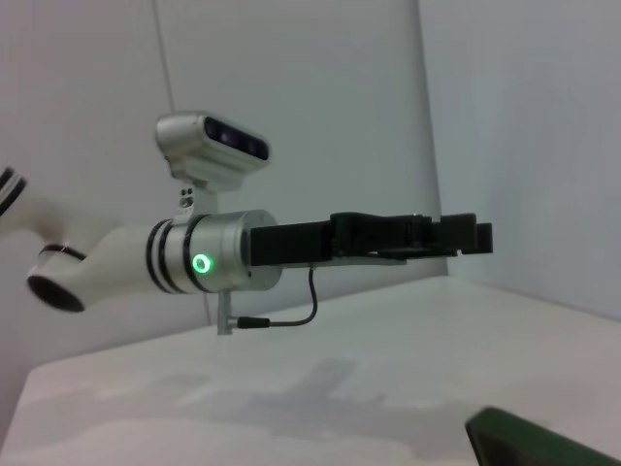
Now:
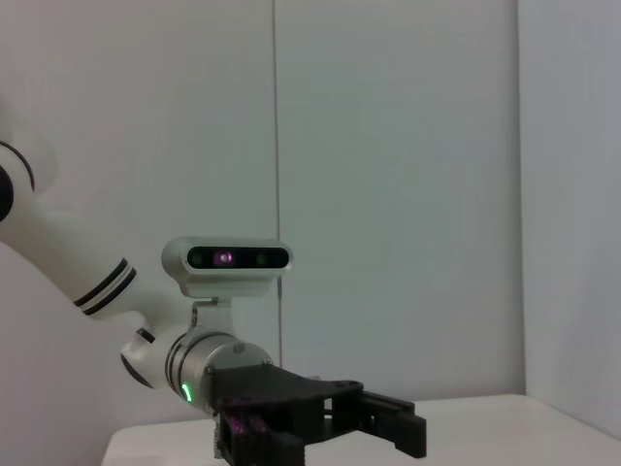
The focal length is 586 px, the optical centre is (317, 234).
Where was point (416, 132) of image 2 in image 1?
[308, 27]
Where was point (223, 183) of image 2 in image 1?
[101, 100]
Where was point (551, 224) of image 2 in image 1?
[453, 111]
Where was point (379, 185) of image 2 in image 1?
[277, 89]
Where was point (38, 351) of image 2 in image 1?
out of view
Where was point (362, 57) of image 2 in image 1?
out of view
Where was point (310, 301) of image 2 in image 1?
hidden
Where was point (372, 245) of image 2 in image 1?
[276, 153]
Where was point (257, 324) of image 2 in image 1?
hidden
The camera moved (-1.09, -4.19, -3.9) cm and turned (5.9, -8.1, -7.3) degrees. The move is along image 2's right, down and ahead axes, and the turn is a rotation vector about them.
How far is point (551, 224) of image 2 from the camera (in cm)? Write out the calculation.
In image 1: (453, 111)
Lens distortion: small
Corrected for the turn = (453, 111) rotated by (-5.9, 8.1, 7.3) degrees = (552, 193)
Disparity in y = 193 − 224 = -31 px
Pixels from centre = 193 − 234 = -41 px
Depth = (focal length × move down − pixels from centre × move ahead) / disparity = (586 × (-4.19) − (-41) × (-3.9)) / (-31) = (-2455.34 − 159.9) / (-31) = -2615.24 / (-31) = 84.4 cm
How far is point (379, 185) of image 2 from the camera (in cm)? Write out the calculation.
In image 1: (277, 89)
Lens distortion: small
Corrected for the turn = (277, 89) rotated by (-5.9, 8.1, 7.3) degrees = (374, 153)
Disparity in y = 153 − 185 = -32 px
Pixels from centre = 153 − 234 = -81 px
Depth = (focal length × move down − pixels from centre × move ahead) / disparity = (586 × (-4.19) − (-81) × (-3.9)) / (-32) = (-2455.34 − 315.9) / (-32) = -2771.24 / (-32) = 86.6 cm
